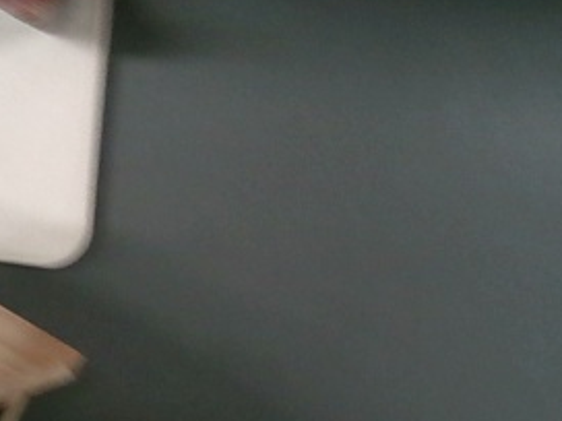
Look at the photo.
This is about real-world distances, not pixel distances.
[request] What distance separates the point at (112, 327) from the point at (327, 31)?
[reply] Approximately 280 millimeters
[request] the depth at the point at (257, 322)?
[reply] Approximately 614 millimeters
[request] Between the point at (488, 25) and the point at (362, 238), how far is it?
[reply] Approximately 178 millimeters
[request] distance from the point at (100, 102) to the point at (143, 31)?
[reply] Approximately 63 millimeters
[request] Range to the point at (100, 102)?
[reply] Approximately 625 millimeters
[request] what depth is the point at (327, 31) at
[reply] Approximately 610 millimeters
